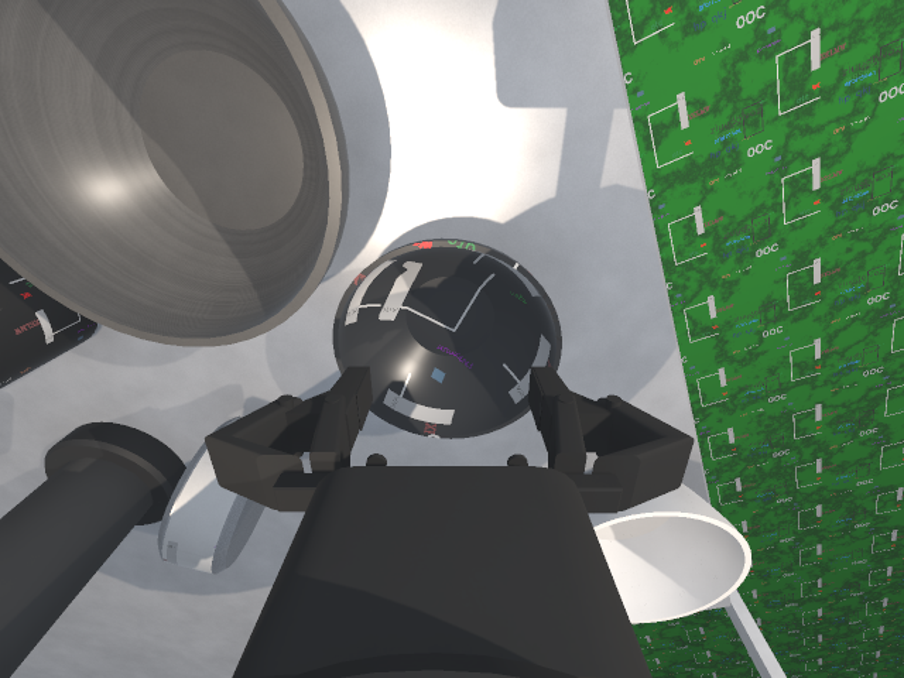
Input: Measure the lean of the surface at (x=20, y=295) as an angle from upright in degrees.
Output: ~0°.
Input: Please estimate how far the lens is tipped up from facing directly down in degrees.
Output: ~29°.
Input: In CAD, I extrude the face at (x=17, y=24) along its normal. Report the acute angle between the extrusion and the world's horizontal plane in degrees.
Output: ~26°.
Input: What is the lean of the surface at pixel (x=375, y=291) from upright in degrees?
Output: ~37°.
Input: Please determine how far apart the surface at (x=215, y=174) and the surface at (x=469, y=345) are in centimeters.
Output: ~15.4 cm.
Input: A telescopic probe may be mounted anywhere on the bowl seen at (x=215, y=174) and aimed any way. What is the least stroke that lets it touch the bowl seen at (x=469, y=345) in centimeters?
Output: ~1.1 cm.
